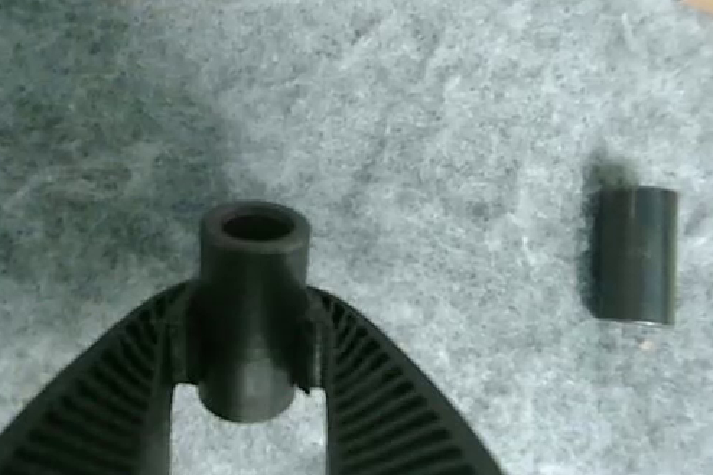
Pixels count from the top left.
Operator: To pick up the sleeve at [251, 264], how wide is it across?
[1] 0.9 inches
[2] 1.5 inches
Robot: 1
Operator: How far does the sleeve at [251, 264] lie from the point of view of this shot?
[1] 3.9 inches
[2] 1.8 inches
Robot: 1
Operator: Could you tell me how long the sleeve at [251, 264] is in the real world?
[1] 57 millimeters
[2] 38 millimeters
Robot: 2
